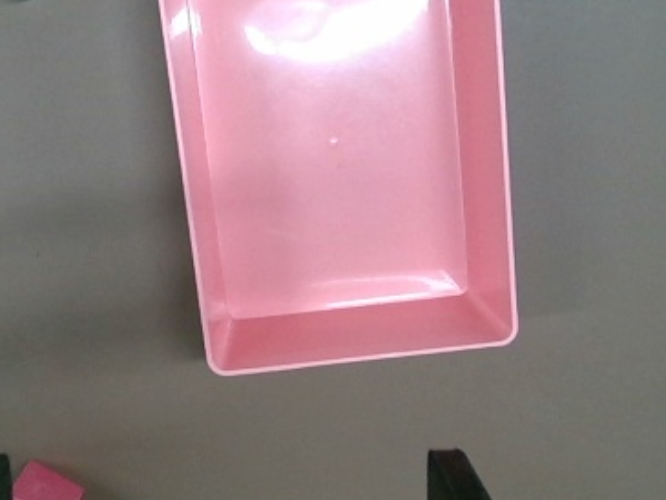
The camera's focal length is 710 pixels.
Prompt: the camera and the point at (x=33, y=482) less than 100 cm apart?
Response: yes

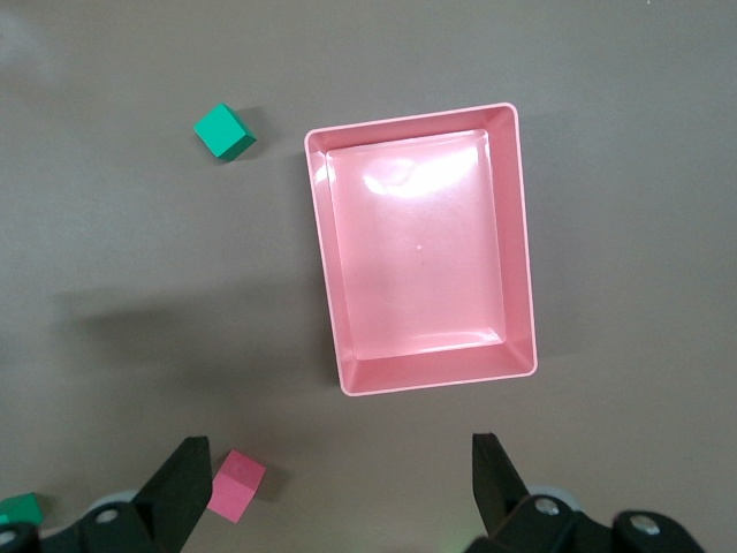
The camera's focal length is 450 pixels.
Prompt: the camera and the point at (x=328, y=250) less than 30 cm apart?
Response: no

